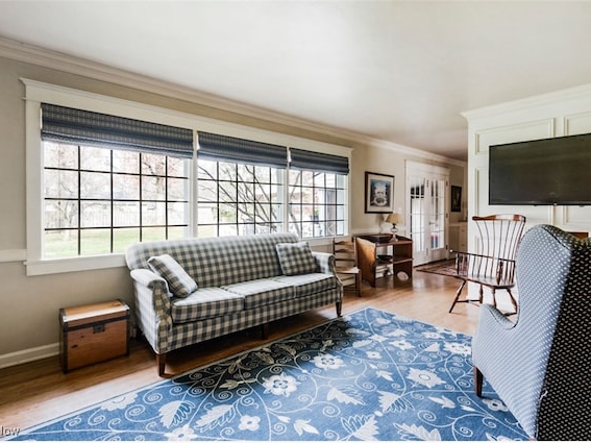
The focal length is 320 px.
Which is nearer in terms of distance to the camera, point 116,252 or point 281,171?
point 116,252

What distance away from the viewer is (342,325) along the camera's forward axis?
10.3ft

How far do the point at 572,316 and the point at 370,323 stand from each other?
2.23 meters

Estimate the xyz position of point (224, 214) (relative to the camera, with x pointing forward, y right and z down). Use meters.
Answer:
(3.70, -0.83, -0.09)

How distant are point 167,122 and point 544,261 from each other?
3.14 metres

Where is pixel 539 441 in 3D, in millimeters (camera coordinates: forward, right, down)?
(1210, 933, 842)

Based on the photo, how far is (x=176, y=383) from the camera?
6.97ft

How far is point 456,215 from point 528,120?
14.3 ft

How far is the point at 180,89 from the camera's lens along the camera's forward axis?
3.14 metres

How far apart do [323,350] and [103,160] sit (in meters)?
2.55

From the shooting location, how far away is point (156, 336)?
222cm

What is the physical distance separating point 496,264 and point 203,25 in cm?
389

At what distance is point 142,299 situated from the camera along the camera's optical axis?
8.45ft

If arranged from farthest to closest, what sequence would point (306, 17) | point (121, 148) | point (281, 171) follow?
point (281, 171), point (121, 148), point (306, 17)

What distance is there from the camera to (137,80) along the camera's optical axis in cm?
289

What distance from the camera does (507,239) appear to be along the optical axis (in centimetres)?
374

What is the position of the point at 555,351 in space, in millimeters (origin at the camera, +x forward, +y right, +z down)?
(1137, 933, 468)

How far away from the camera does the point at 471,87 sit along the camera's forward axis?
10.2 feet

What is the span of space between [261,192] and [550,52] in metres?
3.04

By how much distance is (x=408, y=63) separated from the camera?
2.60 m

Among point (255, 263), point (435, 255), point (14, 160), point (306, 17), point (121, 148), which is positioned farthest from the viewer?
point (435, 255)

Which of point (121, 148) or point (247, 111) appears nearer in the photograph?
point (121, 148)
